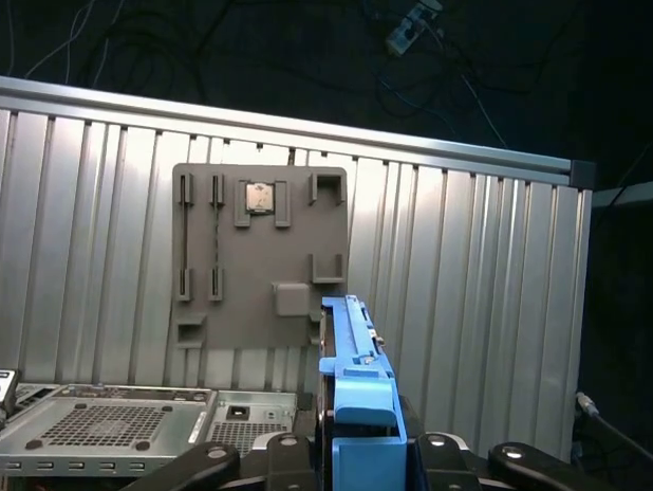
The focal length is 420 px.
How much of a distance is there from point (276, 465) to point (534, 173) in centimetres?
56.2

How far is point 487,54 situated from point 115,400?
1492 mm

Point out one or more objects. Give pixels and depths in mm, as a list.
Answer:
- ribbed metal table (468, 307): 538 mm
- disk (355, 359): 135 mm
- pale power strip (411, 24): 1379 mm

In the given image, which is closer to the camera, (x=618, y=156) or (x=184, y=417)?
(x=184, y=417)

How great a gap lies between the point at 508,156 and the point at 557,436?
37.9 centimetres

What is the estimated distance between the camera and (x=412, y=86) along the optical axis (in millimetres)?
1385

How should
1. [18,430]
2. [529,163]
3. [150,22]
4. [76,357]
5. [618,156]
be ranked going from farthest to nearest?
[618,156], [150,22], [529,163], [76,357], [18,430]

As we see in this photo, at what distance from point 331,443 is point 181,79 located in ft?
4.554

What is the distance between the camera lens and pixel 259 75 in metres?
1.321

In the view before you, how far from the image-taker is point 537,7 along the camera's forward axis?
4.737 ft

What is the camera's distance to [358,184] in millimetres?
525

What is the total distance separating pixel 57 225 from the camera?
0.478 m

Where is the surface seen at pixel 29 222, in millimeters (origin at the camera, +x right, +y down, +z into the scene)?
(-338, -26, 474)

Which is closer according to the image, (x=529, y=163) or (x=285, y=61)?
(x=529, y=163)

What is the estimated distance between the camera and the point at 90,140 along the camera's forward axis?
48.6 centimetres

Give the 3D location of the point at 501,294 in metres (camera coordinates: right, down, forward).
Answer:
(0.229, 0.064, 0.544)

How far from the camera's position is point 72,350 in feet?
1.564

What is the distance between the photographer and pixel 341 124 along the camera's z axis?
1.357 m
